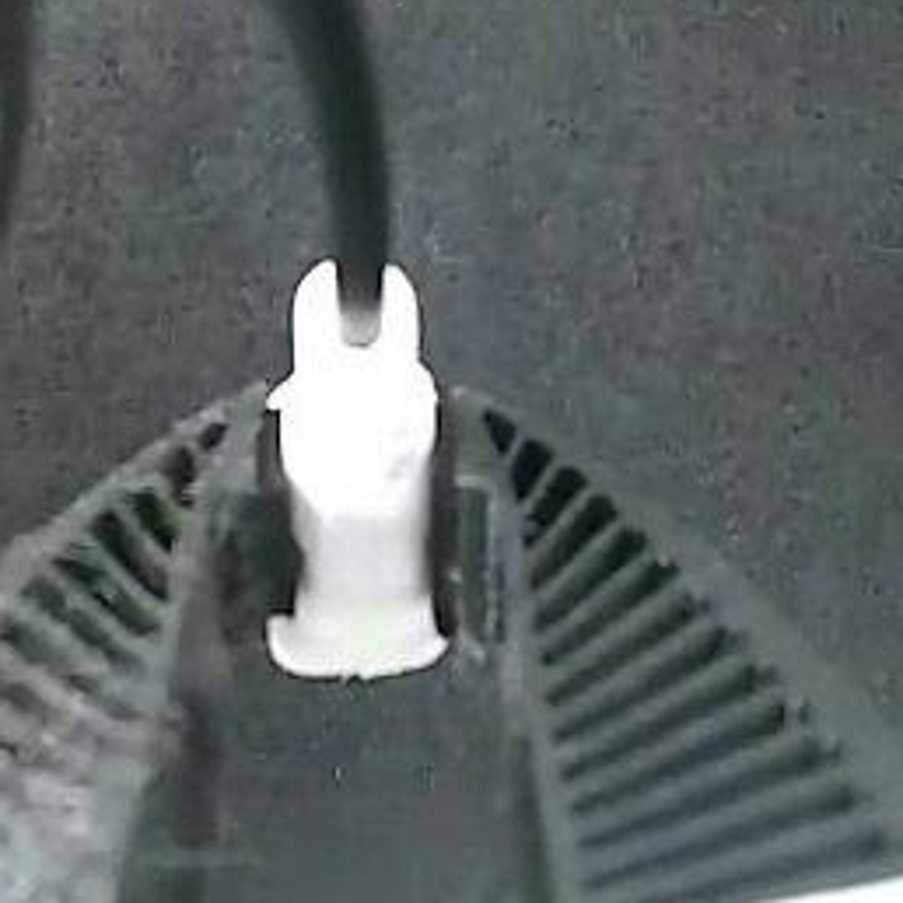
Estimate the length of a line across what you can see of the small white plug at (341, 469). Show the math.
Physical span ≈ 1.2 cm
Edges: (285, 469), (432, 469)
Apparent span = 432 - 285 = 147 px
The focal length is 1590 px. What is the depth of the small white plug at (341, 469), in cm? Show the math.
Distance from the camera = focal length · physical span / apparent span = 1590 · 1.2 / 147 = 13.0 cm
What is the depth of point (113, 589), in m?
0.107
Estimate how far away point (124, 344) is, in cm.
25.4
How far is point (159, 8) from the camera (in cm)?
26.7
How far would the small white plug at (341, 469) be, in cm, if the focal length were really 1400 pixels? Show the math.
Distance from the camera = focal length · physical span / apparent span = 1400 · 1.2 / 147 = 11.4 cm
